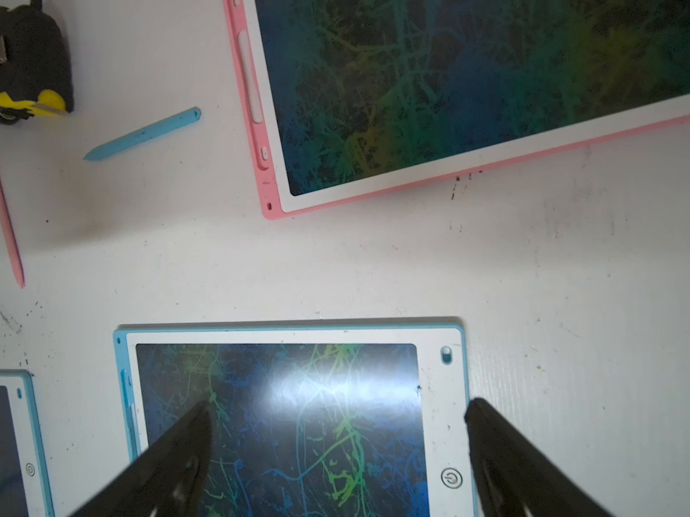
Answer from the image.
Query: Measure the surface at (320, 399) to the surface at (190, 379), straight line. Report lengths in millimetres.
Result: About 110 mm.
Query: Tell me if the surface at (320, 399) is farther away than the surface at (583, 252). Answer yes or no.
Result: Yes.
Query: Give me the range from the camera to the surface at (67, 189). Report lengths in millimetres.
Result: About 246 mm.
